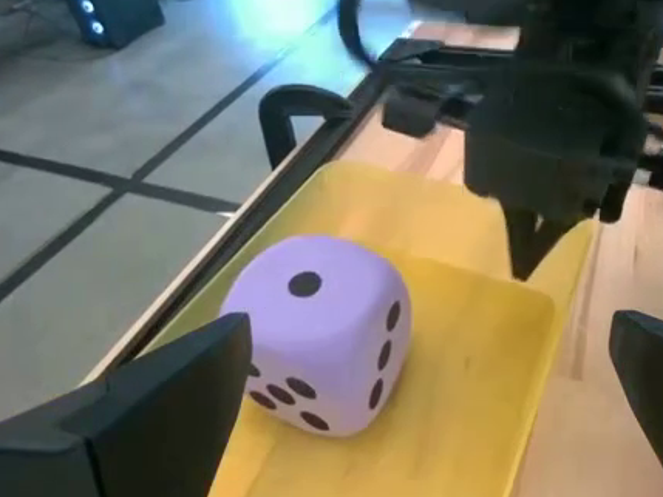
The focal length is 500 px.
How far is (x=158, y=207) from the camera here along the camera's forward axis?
1975mm

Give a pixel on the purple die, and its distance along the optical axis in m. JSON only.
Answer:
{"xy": [312, 332], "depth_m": 0.235}

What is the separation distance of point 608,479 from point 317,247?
0.626ft

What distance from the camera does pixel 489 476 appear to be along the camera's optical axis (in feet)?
0.821

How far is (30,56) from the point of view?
3338mm

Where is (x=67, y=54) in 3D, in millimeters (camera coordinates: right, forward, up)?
(-1620, 3286, 1203)

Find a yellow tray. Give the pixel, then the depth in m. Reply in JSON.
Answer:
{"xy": [504, 371], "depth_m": 0.290}

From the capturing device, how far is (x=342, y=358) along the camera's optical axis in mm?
234

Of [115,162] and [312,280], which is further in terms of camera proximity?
[115,162]

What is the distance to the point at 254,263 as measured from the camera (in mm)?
276

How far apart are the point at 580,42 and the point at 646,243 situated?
0.719 ft

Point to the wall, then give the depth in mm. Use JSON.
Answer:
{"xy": [561, 324], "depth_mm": 305}

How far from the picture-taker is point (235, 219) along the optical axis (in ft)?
1.369

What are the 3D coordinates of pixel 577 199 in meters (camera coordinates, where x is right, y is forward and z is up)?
(0.087, 0.168, 0.017)

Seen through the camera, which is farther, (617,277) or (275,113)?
(275,113)

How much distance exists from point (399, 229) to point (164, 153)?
2.058 m

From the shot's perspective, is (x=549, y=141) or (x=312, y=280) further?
(x=312, y=280)

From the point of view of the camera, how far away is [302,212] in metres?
0.417

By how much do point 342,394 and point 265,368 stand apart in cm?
4.0

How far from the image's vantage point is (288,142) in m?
0.526
